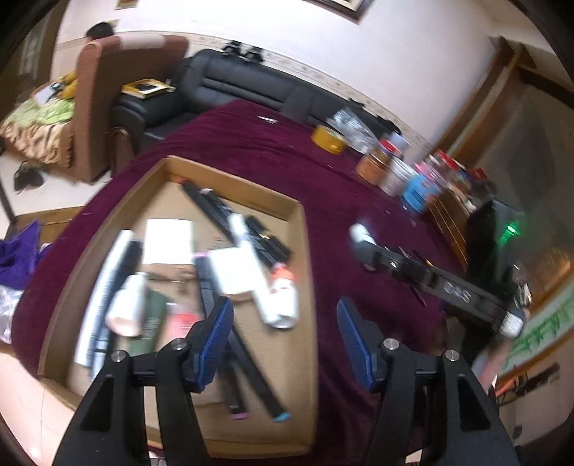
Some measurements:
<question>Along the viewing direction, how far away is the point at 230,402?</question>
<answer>13.7cm or so.</answer>
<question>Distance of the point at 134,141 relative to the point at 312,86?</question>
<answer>roughly 123.9cm</answer>
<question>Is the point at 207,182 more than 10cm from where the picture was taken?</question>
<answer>yes</answer>
